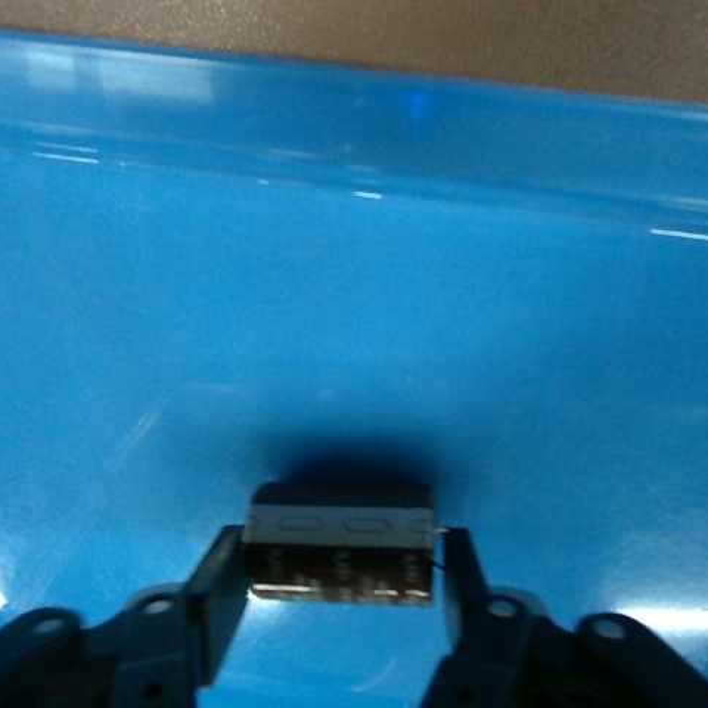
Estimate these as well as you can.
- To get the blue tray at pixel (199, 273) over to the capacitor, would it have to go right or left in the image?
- right
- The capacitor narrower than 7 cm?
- yep
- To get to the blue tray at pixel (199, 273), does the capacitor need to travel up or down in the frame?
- up
